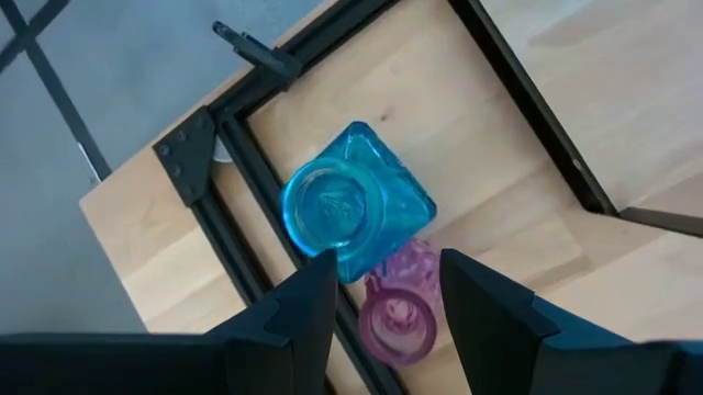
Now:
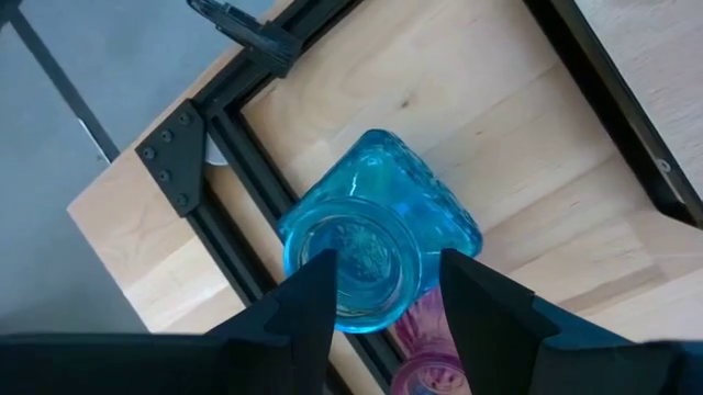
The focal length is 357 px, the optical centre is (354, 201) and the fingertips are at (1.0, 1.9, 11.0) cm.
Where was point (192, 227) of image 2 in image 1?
[196, 217]
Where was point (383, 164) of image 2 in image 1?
[361, 146]
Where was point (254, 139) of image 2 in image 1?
[256, 143]
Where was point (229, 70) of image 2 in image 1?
[241, 84]
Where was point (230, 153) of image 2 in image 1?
[235, 152]
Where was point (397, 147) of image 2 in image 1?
[374, 136]
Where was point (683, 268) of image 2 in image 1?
[608, 257]
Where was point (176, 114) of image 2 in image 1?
[193, 117]
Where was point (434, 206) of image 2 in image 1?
[401, 182]
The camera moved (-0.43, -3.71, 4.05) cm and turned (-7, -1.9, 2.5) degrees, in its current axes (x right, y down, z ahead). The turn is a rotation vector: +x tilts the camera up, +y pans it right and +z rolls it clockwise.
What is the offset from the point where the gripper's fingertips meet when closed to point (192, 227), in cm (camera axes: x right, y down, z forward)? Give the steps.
Same point in image 1: (196, 217)
Lens distortion: small
Without the rotation = (196, 217) rotated by (7, 1.9, -2.5) degrees = (210, 180)
Parallax in y = 180 - 227 = -47 px
Pixels from centre = 180 - 201 = -21 px
Depth = (focal length * move down - pixels from centre * move ahead) / parallax = (357 * (-3.71) - (-21) * 4.05) / (-47) = (-1324.47 - (-85.05)) / (-47) = -1239.42 / (-47) = 26.4 cm
Right of the camera = (x - centre x) * depth / focal length = (192 - 354) * 26.4 / 357 = -12.0 cm
Down from the camera = (y - centre y) * depth / focal length = (227 - 201) * 26.4 / 357 = 1.9 cm
From the fingertips = (right, down, depth) - fingertips = (-12.0, 1.9, 26.4) - (1.0, 1.9, 11.0) = (-13.0, 0.0, 15.4) cm
Is that point where the fingertips would close? no
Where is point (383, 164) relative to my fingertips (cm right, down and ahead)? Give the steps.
Same point in image 1: (361, 146)
Lens distortion: small
Without the rotation = (361, 146) rotated by (7, 1.9, -2.5) degrees = (370, 100)
Parallax in y = 100 - 164 = -64 px
Pixels from centre = 100 - 201 = -101 px
Depth = (focal length * move down - pixels from centre * move ahead) / parallax = (357 * (-3.71) - (-101) * 4.05) / (-64) = (-1324.47 - (-409.05)) / (-64) = -915.42 / (-64) = 14.3 cm
Right of the camera = (x - centre x) * depth / focal length = (383 - 354) * 14.3 / 357 = 1.2 cm
Down from the camera = (y - centre y) * depth / focal length = (164 - 201) * 14.3 / 357 = -1.5 cm
From the fingertips = (right, down, depth) - fingertips = (1.2, -1.5, 14.3) - (1.0, 1.9, 11.0) = (0.2, -3.4, 3.3) cm
Is that point where the fingertips would close? no
